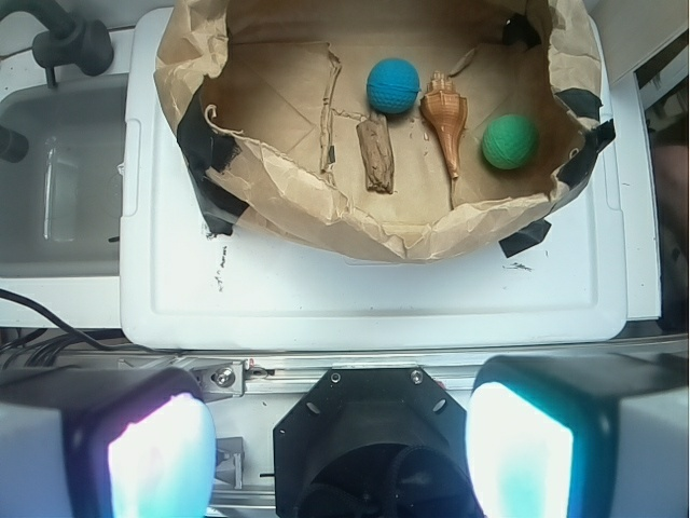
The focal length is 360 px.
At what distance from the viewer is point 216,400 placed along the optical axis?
11.18 inches

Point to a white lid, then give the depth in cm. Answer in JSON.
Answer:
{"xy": [367, 292], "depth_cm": 28.6}

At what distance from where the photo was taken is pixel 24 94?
313mm

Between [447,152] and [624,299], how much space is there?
195 mm

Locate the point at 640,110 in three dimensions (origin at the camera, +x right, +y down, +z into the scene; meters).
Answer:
(0.285, -0.140, 0.292)

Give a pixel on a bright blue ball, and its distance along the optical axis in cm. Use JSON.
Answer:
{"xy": [392, 84], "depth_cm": 26.1}

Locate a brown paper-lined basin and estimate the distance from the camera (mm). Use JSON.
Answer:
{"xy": [313, 210], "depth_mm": 169}

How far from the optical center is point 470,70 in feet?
0.95

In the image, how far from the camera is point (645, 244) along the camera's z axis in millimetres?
285

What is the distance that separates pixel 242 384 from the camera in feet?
0.92

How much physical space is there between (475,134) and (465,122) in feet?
0.07

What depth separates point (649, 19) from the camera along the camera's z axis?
22.4 centimetres

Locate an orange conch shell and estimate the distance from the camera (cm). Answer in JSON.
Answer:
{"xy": [444, 119], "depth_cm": 27.0}

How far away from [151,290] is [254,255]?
9.1cm

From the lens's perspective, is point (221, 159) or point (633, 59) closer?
point (221, 159)

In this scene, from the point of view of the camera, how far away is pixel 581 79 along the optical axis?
179 mm

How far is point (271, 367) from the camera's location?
284 millimetres

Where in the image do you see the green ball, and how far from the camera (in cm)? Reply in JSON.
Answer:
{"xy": [510, 141], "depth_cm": 25.4}

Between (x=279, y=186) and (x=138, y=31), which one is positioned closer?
(x=279, y=186)

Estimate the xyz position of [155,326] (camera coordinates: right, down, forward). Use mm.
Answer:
(-141, 51, 287)

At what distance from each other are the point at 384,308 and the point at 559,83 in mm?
186
